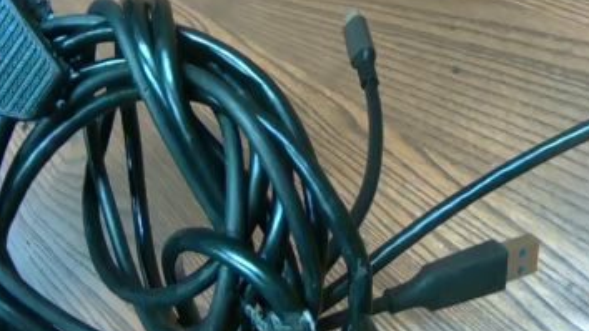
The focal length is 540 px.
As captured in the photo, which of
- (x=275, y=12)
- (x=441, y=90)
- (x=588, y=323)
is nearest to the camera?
(x=588, y=323)

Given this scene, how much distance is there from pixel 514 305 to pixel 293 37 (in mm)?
271

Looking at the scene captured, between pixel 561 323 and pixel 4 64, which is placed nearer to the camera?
pixel 4 64

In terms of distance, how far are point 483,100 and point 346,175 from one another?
9.9 centimetres

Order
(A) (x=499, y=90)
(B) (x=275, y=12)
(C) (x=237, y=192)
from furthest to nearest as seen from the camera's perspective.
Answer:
1. (B) (x=275, y=12)
2. (A) (x=499, y=90)
3. (C) (x=237, y=192)

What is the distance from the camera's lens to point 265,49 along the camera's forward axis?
1.473ft

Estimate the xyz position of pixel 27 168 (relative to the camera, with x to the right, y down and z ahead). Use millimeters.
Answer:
(-67, 1, 143)

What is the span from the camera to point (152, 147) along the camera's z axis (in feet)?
1.498

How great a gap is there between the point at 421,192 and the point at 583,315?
0.357 ft

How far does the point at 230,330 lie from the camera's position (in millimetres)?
127

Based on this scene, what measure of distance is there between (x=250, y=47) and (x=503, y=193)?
25.5 cm

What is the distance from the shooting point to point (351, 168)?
35.1 centimetres

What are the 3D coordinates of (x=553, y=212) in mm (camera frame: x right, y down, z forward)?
(137, 25, 276)

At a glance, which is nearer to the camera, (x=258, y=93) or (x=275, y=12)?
(x=258, y=93)

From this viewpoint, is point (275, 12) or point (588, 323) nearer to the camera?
point (588, 323)

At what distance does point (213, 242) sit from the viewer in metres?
0.123

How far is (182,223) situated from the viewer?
0.399m

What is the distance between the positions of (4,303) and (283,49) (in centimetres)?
33.2

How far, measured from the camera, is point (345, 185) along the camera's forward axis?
0.347 meters

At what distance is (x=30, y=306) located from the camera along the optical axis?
138 mm

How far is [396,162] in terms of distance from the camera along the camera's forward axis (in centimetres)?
33.7

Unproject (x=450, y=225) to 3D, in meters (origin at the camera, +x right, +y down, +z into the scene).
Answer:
(0.089, 0.034, 0.300)

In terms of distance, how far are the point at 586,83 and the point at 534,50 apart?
0.041 m
